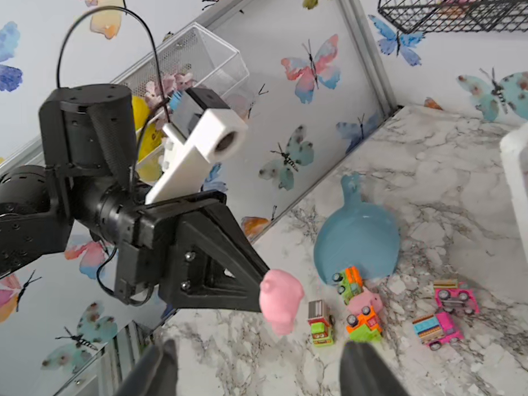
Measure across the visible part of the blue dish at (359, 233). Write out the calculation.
True span ~ 12.8 cm
Opposite edges: (320, 231), (395, 222)
Span in pixels = sqrt((395 - 320)**2 + (231 - 222)**2) = 76 px
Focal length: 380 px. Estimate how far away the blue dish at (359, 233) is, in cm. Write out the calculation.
Depth = focal length * true span / span in pixels = 380 * 12.8 / 76 = 64.0 cm
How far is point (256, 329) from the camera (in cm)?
62.1
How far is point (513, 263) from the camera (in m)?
0.492
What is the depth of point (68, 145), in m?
0.283
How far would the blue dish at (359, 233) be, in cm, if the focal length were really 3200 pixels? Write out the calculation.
Depth = focal length * true span / span in pixels = 3200 * 12.8 / 76 = 538.9 cm
